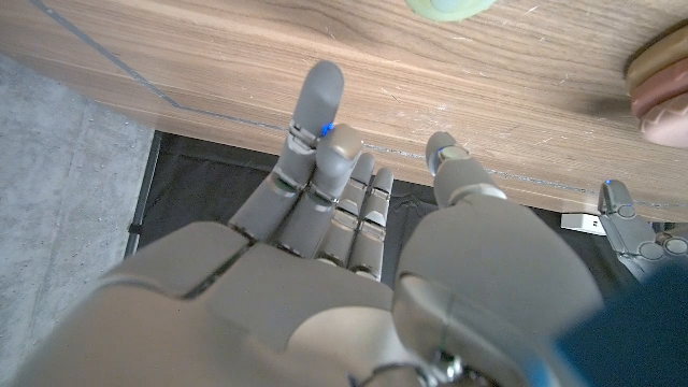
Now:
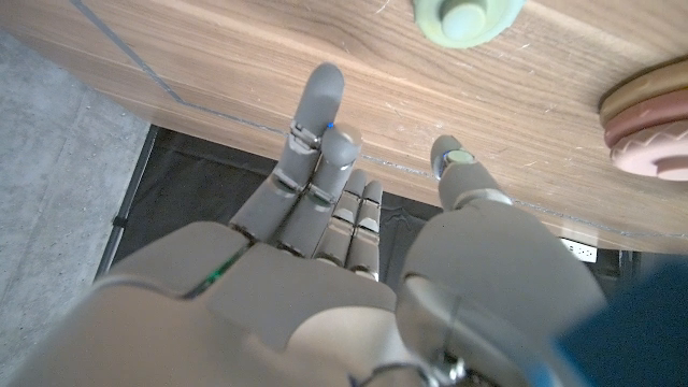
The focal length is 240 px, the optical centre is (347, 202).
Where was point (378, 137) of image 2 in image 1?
[379, 124]
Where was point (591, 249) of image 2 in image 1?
hidden
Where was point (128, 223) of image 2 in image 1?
[143, 229]
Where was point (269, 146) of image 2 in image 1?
[270, 143]
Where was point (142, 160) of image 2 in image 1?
[150, 167]
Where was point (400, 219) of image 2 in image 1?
[410, 206]
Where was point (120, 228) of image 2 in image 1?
[136, 234]
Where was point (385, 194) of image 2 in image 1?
[394, 181]
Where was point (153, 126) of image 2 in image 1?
[156, 132]
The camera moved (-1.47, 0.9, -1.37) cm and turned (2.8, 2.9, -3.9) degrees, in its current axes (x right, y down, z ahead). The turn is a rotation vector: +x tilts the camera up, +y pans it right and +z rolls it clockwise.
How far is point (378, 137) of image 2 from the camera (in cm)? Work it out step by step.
Same point in image 1: (379, 124)
Lens distortion: small
Corrected for the turn = (379, 124) rotated by (-2.8, -2.9, 3.9) degrees = (371, 139)
Disparity in x = 371 - 378 = -7 px, too small to triangulate
Depth ≈ 39.6 cm
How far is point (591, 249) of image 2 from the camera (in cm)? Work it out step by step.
Same point in image 1: hidden, so can't triangulate
Depth ≈ 77.5 cm
